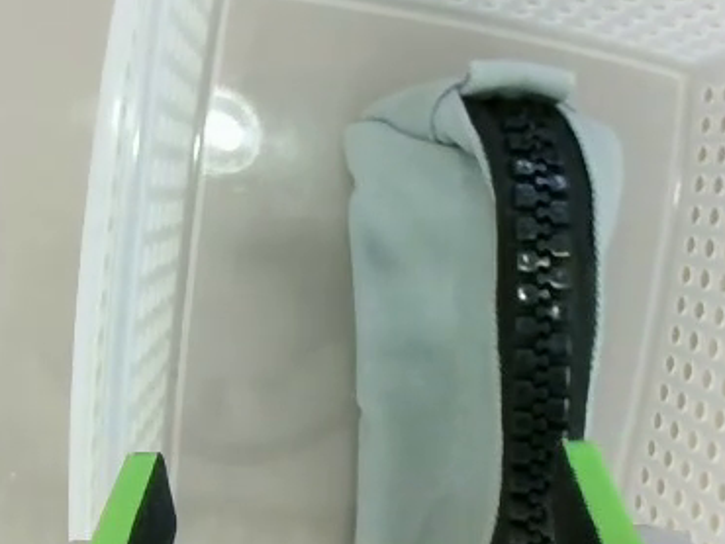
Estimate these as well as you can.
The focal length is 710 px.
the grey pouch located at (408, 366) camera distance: 225 millimetres.
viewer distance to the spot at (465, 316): 202 millimetres.
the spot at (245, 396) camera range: 253 millimetres.
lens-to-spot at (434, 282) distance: 212 millimetres.
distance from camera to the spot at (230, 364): 251 millimetres.
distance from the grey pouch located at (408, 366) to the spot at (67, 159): 137 millimetres.
